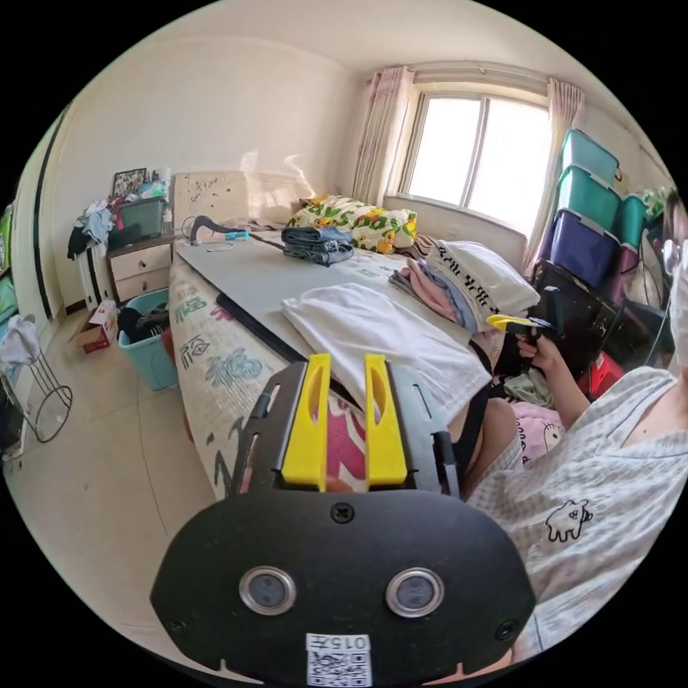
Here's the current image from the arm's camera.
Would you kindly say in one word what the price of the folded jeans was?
Unknown

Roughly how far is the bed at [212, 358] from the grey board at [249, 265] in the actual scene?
24.6 inches.

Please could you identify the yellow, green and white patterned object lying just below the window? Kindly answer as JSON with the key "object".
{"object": "pillow"}

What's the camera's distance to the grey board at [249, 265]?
32.3 inches.

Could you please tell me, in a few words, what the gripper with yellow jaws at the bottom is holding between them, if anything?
Nothing appears to be held.

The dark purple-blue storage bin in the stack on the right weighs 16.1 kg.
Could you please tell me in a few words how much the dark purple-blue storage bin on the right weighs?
It weighs 16.1 kg.

